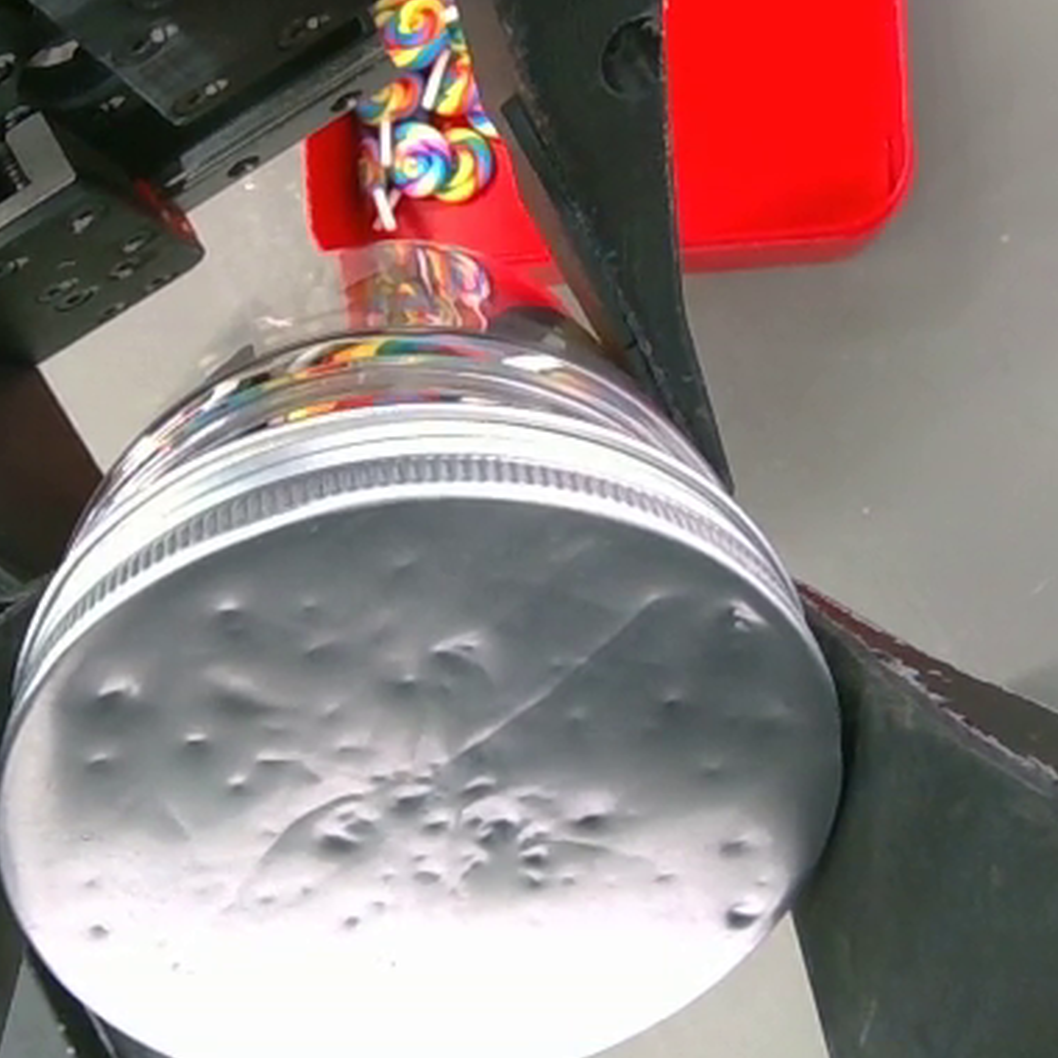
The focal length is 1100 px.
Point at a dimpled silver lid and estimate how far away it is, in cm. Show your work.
Pixel: (419, 767)
Endpoints: (15, 901), (786, 581)
Span in pixels = √((786 − 15)² + (901 − 581)²) = 835 px
True span ≈ 8.3 cm
Depth = focal length × true span / span in pixels = 1100 × 8.3 / 835 = 10.9 cm
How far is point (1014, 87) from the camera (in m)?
0.348
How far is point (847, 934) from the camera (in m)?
0.108
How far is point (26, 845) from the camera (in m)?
0.106
